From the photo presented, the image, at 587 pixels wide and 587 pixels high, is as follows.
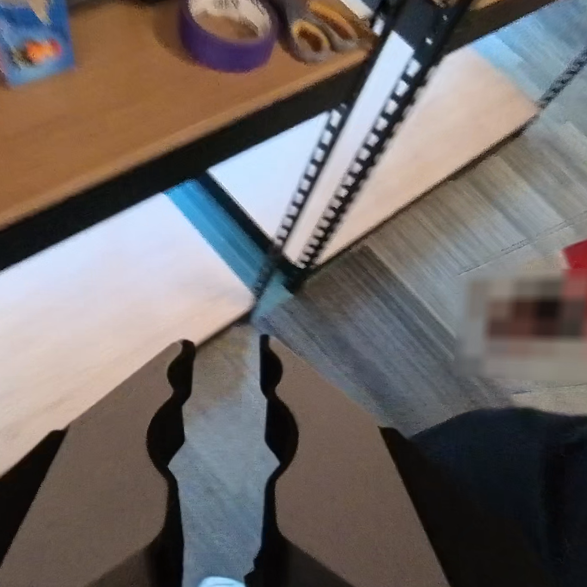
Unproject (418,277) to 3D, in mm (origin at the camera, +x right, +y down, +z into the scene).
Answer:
(352, -31, 1376)

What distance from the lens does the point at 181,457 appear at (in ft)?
2.90

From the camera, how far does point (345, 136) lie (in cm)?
143.0

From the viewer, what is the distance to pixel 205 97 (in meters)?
0.46

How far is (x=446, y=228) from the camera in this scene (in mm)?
1516

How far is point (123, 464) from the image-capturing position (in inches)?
3.02

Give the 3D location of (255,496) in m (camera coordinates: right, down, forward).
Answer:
(-0.081, 0.445, 0.893)

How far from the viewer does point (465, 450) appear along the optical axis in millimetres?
321

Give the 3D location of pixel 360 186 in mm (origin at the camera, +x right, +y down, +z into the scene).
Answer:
(117, -190, 910)

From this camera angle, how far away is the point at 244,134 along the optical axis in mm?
499

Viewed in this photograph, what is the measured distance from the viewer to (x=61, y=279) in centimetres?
91.3

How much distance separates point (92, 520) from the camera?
6.4 cm
